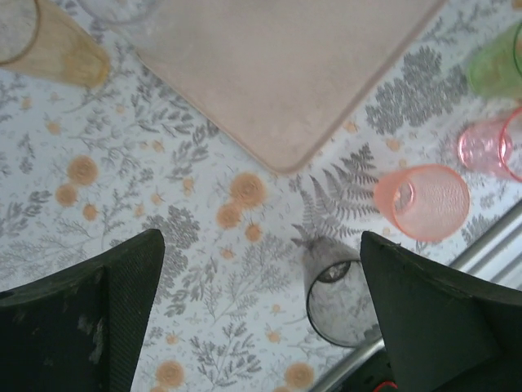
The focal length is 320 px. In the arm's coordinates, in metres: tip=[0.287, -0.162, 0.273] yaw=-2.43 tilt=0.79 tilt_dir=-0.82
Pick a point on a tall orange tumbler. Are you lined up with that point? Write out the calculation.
Tall orange tumbler: pixel (422, 199)
Going straight down, the gripper lands at: (271, 194)
Gap right in the image: about 0.170 m
Gap up in the image: about -0.003 m
Image right, in the arm's axes = (cos(yaw), sin(yaw)) = (cos(-2.43), sin(-2.43)) = (-0.757, -0.653)
Image up, in the arm's axes = (-sin(yaw), cos(yaw)) = (0.653, -0.757)
Move = gap right * image right + gap up * image up = 0.170 * (-0.757, -0.653) + (-0.003) * (0.653, -0.757) = (-0.131, -0.109) m
Target = tip + move = (0.287, -0.162) + (-0.131, -0.109) = (0.156, -0.271) m
Length of the move = sqrt((-0.131)^2 + (-0.109)^2) = 0.170 m
Lined up (within 0.02 m)? 0.170 >= 0.02, so no
